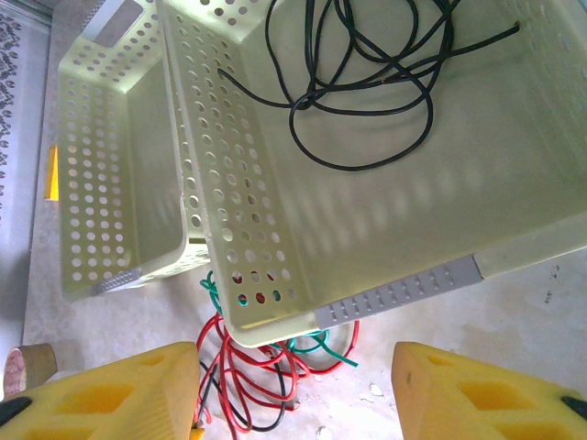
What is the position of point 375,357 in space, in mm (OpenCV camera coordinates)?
(55, 90, 243)

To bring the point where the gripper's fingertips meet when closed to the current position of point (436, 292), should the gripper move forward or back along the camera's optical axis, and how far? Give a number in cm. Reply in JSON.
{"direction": "forward", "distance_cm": 5.2}

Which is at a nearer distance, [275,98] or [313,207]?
[313,207]

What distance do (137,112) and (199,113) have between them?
9.56 inches

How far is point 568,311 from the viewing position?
0.183m

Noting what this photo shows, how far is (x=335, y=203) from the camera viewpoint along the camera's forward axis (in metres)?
0.269

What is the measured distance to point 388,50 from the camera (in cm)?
25.3

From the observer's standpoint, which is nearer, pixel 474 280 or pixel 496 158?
pixel 474 280

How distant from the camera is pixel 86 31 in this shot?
0.388 meters

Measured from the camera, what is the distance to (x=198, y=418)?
1.103 feet

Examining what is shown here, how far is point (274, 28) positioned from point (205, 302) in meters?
0.263

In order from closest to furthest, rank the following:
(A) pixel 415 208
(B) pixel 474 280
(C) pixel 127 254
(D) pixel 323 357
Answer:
1. (B) pixel 474 280
2. (A) pixel 415 208
3. (D) pixel 323 357
4. (C) pixel 127 254

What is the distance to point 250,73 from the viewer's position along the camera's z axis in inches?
13.19

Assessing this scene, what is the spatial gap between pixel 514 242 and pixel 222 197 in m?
0.181

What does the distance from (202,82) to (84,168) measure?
0.712ft

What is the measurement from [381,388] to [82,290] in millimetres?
278

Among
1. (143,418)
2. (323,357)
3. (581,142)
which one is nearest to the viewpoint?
(143,418)

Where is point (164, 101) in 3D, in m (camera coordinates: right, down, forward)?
(-0.153, -0.145, 0.425)

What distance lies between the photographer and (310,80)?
0.293 meters

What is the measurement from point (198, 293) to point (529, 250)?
11.75 inches

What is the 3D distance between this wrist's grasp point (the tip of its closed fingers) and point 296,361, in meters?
0.193

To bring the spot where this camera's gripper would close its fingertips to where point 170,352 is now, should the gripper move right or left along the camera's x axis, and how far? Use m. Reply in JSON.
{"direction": "left", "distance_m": 0.029}

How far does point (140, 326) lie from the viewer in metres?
0.417

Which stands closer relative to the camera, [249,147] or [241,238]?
[241,238]

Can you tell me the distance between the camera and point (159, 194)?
414 mm

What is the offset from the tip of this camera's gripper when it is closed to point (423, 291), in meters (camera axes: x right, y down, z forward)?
(0.052, -0.007, 0.054)

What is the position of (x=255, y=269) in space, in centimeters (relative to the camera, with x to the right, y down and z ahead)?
(-2.6, 3.1, 24.6)
